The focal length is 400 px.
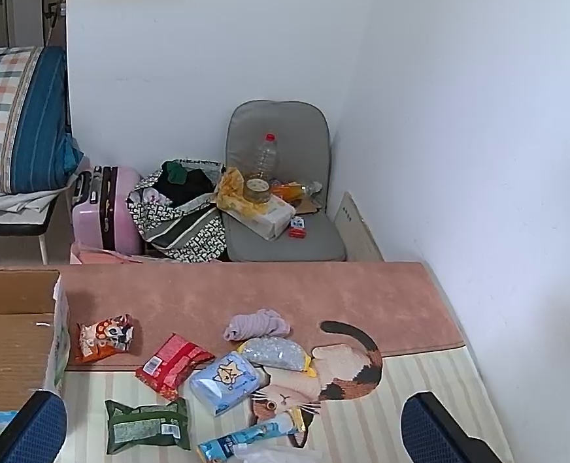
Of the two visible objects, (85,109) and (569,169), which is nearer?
(569,169)

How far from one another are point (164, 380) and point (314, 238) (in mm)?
889

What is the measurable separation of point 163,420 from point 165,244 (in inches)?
33.21

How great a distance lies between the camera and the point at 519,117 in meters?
0.645

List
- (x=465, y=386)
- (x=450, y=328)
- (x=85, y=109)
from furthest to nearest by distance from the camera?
(x=85, y=109) > (x=450, y=328) > (x=465, y=386)

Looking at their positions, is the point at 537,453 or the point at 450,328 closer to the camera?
the point at 537,453

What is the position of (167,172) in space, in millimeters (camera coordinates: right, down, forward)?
(-422, -221, 1412)

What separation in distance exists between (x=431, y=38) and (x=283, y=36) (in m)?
0.516

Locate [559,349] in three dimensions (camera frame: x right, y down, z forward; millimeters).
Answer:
(468, 176, 541)

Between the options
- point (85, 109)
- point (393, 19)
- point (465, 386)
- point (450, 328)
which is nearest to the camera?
point (465, 386)

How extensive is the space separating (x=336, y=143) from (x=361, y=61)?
13.30 inches

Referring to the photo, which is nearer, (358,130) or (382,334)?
(382,334)

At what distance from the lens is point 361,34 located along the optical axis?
1248 millimetres

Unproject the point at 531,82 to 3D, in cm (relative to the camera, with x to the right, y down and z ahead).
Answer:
(45.7, -28.2, 60.3)

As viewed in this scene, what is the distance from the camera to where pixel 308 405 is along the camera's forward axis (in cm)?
60.7

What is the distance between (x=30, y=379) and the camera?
1.674 feet

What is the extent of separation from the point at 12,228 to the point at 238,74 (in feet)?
3.051

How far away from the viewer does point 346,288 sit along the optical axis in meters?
0.827

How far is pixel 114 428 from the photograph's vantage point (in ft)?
1.565

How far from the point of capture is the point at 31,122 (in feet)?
3.744

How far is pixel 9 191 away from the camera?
3.762 ft

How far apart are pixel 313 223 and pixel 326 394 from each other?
0.870 metres

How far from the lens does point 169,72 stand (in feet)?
4.048
